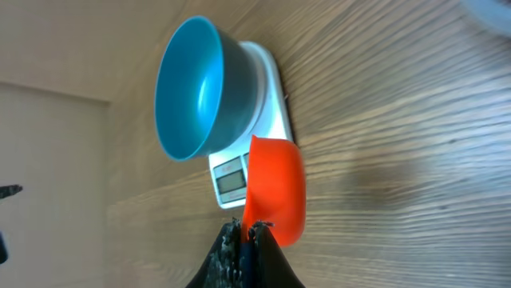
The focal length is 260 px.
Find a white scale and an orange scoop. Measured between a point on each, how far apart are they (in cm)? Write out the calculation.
White scale: pixel (268, 125), depth ≈ 31.1 cm
Orange scoop: pixel (275, 189), depth ≈ 12.0 cm
Gap across the image ≈ 4.3 cm
Depth gap = 31.1 - 12.0 = 19.1 cm
Straight-line distance = sqrt(gap across the image^2 + depth gap^2) = sqrt(4.3^2 + 19.1^2) = 19.6 cm
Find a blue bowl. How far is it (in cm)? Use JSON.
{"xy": [206, 82], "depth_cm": 37.6}
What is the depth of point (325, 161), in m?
0.28
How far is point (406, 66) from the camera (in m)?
0.22
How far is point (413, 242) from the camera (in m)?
0.21
